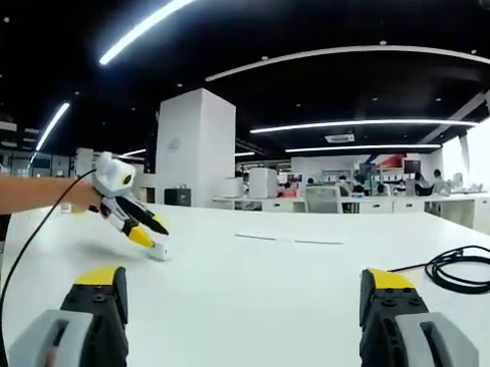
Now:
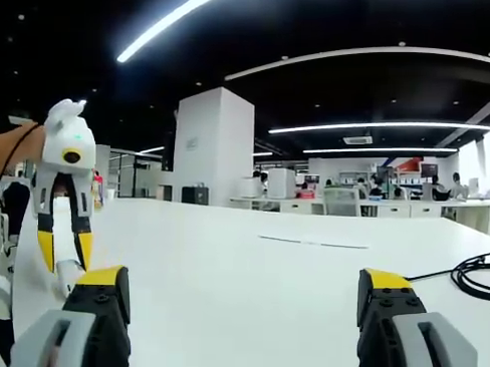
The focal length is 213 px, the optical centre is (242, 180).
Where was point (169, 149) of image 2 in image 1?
[150, 152]
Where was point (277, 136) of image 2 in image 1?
[259, 136]
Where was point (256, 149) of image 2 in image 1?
[238, 150]
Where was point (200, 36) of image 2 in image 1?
[182, 37]
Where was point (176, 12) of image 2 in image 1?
[158, 14]
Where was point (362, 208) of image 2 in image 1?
[345, 205]
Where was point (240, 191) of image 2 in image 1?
[222, 191]
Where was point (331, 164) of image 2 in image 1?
[314, 163]
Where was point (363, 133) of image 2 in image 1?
[346, 131]
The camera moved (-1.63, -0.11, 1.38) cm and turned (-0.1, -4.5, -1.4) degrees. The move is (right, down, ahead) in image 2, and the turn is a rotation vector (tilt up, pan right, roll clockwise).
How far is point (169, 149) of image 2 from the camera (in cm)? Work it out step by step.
Match in image 1: (150, 152)
Lens distortion: too large to triangulate
Depth ~ 394.6 cm
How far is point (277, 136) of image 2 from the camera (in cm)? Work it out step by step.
Match in image 1: (259, 136)
Lens distortion: small
Corrected for the turn = (259, 136) rotated by (0.1, 4.5, 1.4) degrees = (277, 136)
Shift in x = 277 - 277 = 0 px, too small to triangulate
Depth ~ 532.1 cm
